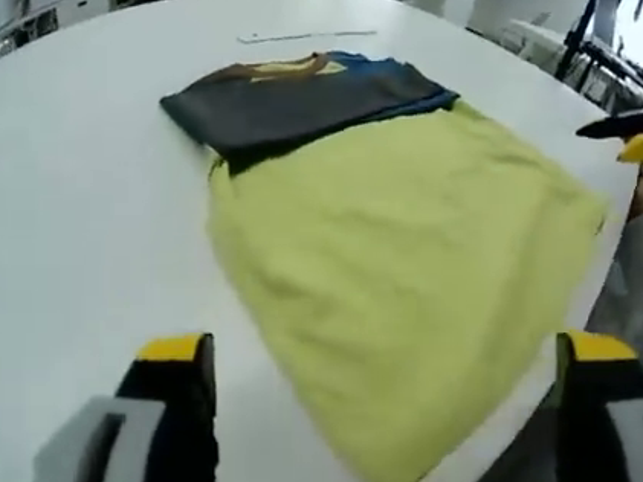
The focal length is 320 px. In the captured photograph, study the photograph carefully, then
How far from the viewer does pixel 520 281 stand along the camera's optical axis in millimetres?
197

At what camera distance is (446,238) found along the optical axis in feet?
0.717

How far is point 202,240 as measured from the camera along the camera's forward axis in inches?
8.06

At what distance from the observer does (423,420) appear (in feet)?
0.463

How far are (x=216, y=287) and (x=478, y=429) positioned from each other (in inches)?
6.65

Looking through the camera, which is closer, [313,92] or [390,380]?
[390,380]

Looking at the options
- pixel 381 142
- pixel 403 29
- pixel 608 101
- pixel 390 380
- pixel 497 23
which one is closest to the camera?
pixel 390 380

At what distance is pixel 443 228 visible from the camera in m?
0.225

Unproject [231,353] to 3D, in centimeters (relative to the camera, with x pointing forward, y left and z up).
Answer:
(16.2, 5.0, -6.0)

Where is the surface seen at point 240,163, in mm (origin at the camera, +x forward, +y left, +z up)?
(244, 65, 59)

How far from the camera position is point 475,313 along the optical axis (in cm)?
18.0

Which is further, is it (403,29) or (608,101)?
(608,101)

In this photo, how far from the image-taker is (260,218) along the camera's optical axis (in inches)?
8.27

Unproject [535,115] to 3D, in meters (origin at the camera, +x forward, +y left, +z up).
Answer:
(0.401, -0.336, 0.197)

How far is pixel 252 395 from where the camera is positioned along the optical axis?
0.489 feet

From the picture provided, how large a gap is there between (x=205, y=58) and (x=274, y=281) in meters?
0.376

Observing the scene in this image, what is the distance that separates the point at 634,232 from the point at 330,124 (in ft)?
1.208

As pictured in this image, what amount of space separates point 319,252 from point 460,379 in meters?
0.113

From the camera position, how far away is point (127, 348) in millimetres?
153

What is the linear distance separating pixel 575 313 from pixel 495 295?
78 millimetres

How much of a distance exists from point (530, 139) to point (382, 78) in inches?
8.49

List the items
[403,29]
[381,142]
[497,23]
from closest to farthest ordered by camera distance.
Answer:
[381,142]
[403,29]
[497,23]
